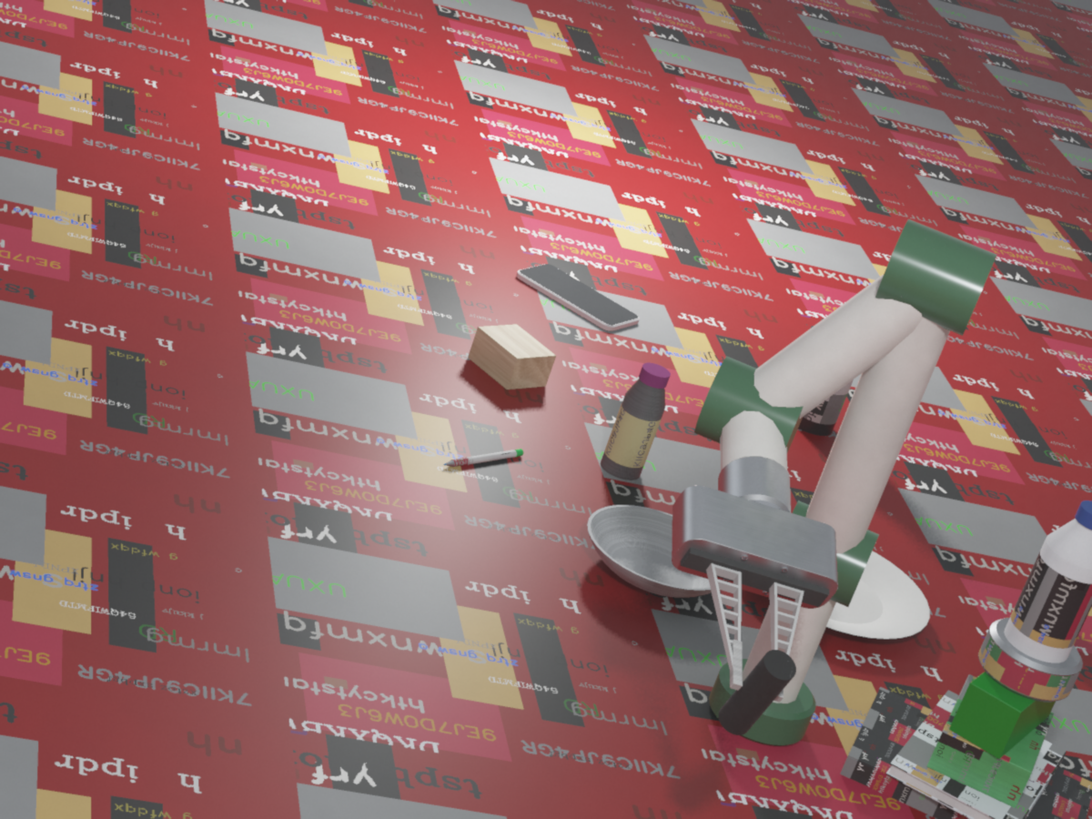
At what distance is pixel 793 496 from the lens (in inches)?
105.02

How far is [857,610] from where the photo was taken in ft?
8.10

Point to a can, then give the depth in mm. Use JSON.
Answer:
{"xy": [1026, 668], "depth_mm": 2142}

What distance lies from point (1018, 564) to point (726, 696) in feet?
2.01

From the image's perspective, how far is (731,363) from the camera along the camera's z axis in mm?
2042

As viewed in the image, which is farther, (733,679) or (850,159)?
(850,159)

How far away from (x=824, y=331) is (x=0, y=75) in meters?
1.40

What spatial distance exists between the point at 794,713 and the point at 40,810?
2.280ft

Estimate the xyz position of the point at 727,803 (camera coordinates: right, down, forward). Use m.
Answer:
(0.151, 0.327, 2.091)

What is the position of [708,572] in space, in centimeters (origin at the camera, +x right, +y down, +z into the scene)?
(12.4, 12.5, 192.6)

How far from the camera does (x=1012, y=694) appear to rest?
2.15m

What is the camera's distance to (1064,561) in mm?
2113

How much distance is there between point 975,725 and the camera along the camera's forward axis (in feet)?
7.07

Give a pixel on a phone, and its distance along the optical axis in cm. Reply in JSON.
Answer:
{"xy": [578, 297], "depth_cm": 295.4}

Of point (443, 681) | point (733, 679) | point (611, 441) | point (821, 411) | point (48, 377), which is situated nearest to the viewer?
point (733, 679)

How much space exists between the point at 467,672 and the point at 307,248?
0.84 meters

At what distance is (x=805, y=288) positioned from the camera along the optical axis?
10.631 feet

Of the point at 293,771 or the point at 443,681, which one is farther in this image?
the point at 443,681

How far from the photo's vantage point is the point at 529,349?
8.846ft
